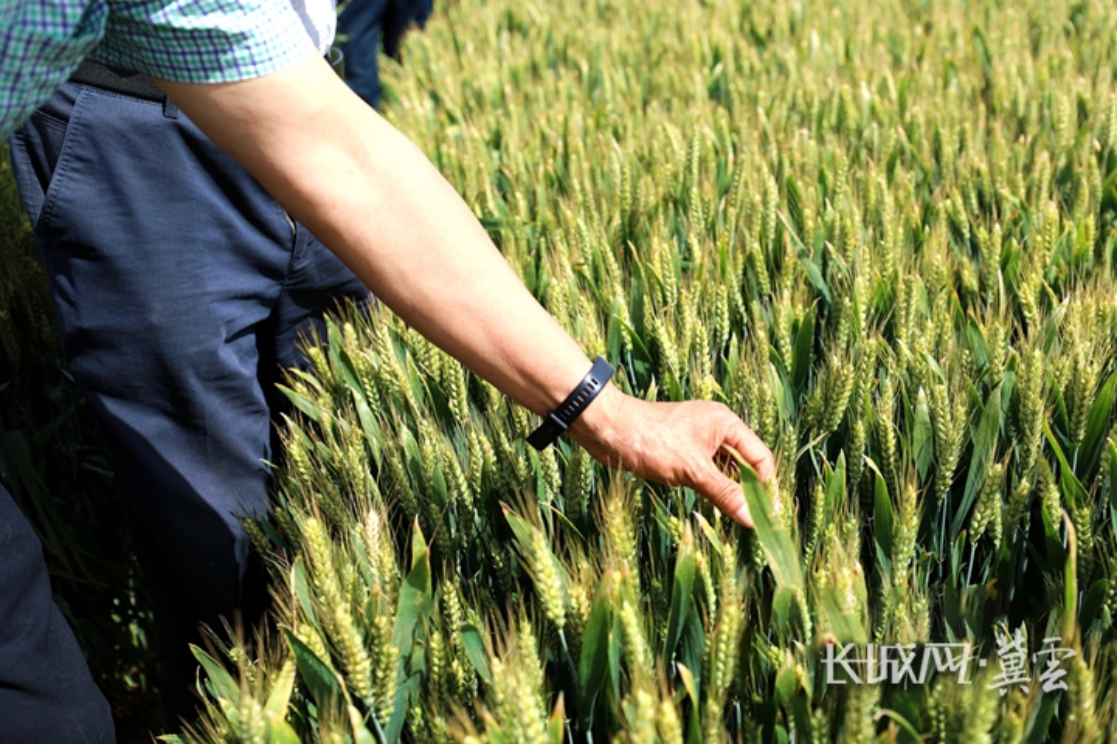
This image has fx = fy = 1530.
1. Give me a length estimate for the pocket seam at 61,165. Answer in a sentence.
The longest measurement of the pocket seam at 61,165 is around 0.16m.
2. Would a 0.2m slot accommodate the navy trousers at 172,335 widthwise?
No
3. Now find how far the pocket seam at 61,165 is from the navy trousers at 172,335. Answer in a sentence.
Measured in 3D, the distance from the navy trousers at 172,335 to the pocket seam at 61,165 is 0.22m.
